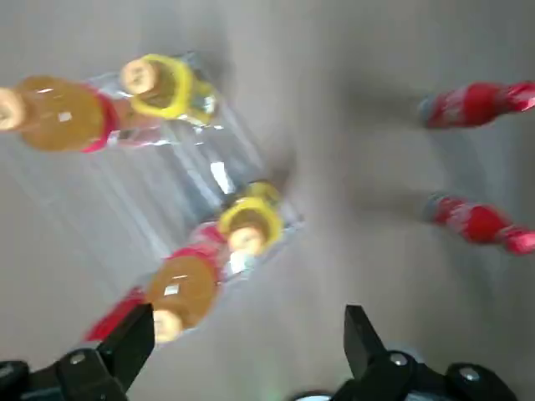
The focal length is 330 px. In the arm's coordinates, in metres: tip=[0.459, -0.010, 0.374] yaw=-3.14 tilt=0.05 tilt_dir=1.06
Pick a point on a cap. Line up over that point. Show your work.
Cap: pixel (8, 117)
Going straight down, the gripper lands at: (268, 221)
Gap right in the image ≈ -0.176 m
Gap up in the image ≈ 0.099 m
Image right, in the arm's axes = (cos(yaw), sin(yaw)) = (cos(-3.14), sin(-3.14)) = (-1.000, -0.002)
Image up, in the arm's axes = (-sin(yaw), cos(yaw)) = (0.002, -1.000)
Move = gap right × image right + gap up × image up = -0.176 × (-1.000, -0.002) + 0.099 × (0.002, -1.000) = (0.176, -0.099) m
New position = tip + move = (0.459, -0.010) + (0.176, -0.099) = (0.635, -0.109) m
Distance to move = √(0.176² + (-0.099)²) = 0.202 m
Already lined up (within 0.02 m)? 0.202 ≥ 0.02, so no
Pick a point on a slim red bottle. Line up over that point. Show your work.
Slim red bottle: pixel (476, 221)
Going straight down, the gripper lands at: (268, 221)
Gap right in the image ≈ 0.257 m
Gap up in the image ≈ -0.012 m
Image right, in the arm's axes = (cos(yaw), sin(yaw)) = (cos(-3.14), sin(-3.14)) = (-1.000, -0.002)
Image up, in the arm's axes = (-sin(yaw), cos(yaw)) = (0.002, -1.000)
Move = gap right × image right + gap up × image up = 0.257 × (-1.000, -0.002) + (-0.012) × (0.002, -1.000) = (-0.257, 0.011) m
New position = tip + move = (0.459, -0.010) + (-0.257, 0.011) = (0.202, 0.001) m
Distance to move = √((-0.257)² + 0.011²) = 0.257 m
Already lined up (within 0.02 m)? 0.257 ≥ 0.02, so no
